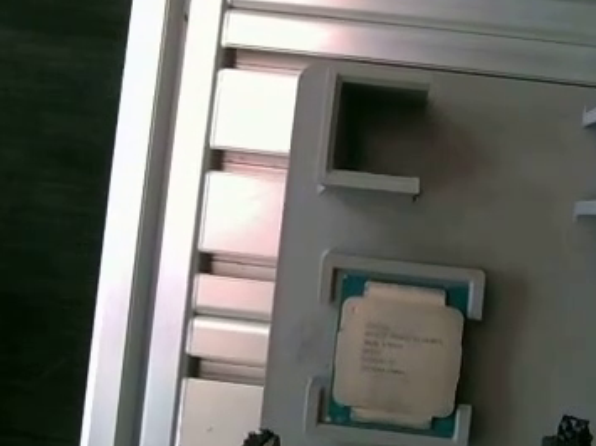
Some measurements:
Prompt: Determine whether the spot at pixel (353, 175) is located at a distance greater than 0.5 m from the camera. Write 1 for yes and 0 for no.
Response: 0

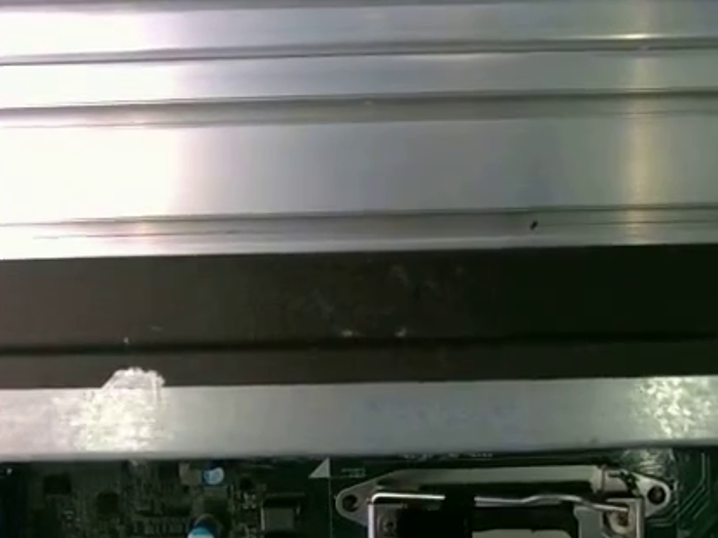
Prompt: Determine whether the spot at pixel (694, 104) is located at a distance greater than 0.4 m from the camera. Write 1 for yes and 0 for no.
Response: 0

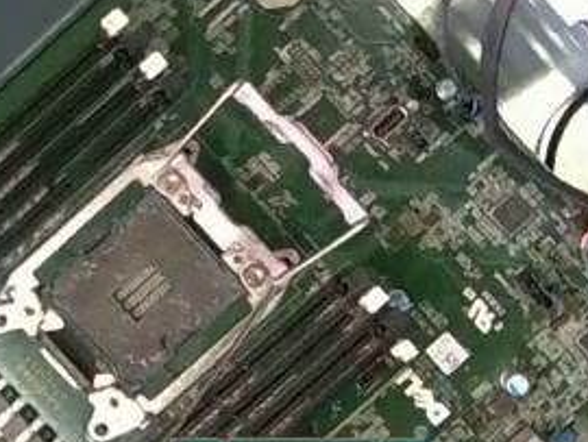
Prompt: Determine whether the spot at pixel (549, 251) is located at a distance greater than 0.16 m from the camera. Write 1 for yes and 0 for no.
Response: 1

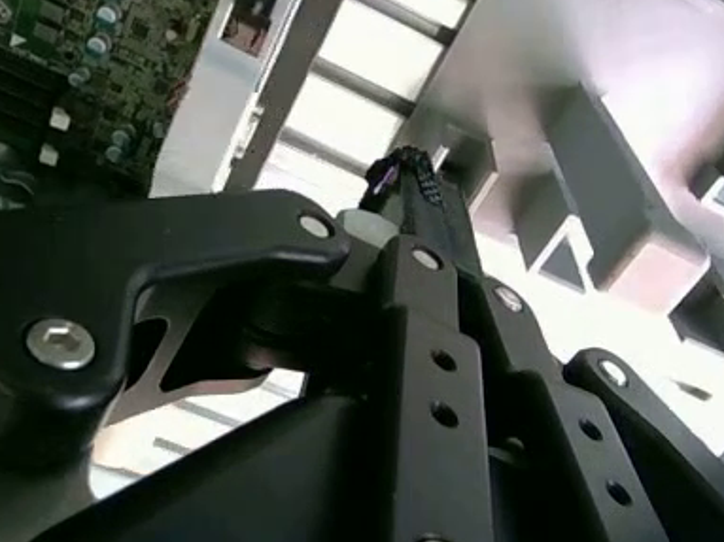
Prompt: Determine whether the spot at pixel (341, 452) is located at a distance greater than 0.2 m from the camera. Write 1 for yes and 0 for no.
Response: 0

